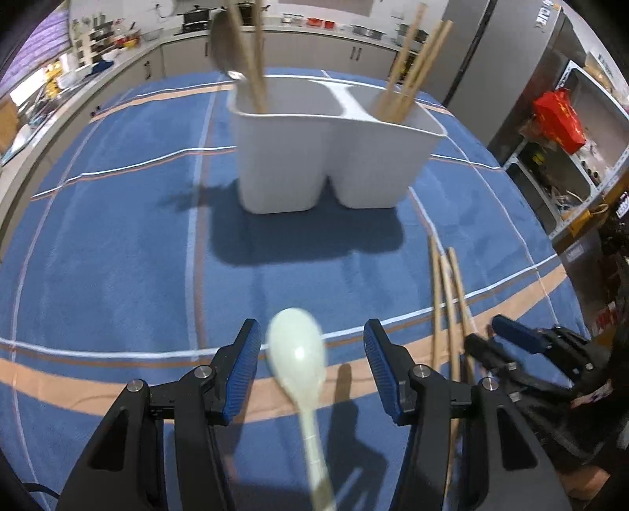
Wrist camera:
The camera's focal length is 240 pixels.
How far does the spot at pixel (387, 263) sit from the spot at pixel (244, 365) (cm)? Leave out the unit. 13.8
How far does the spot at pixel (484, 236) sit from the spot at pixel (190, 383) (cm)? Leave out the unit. 30.5
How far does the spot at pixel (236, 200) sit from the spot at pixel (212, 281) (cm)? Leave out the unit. 7.6
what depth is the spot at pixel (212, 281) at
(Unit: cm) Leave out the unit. 15.6
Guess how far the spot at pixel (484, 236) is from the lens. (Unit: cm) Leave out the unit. 23.4
